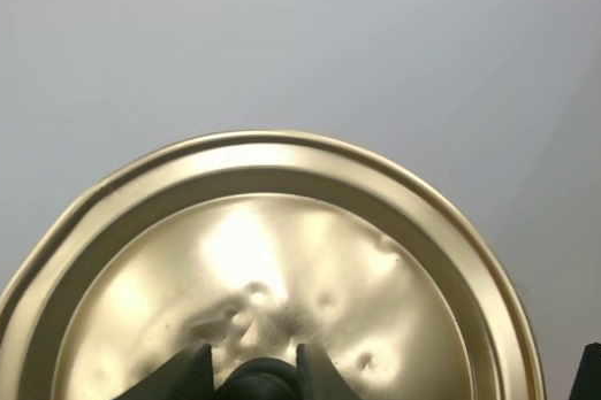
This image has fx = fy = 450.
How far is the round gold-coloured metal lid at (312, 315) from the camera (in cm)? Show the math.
Real size ~ 16.1 cm
Opposite edges: (11, 282), (532, 340)
Size in the image = sqrt((532 - 11)**2 + (340 - 282)**2) = 524 px
Depth = focal length * real size / size in the image = 450 * 16.1 / 524 = 13.8 cm
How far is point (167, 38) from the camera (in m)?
0.360
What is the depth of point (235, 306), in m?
0.147
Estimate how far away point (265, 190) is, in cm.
15.2
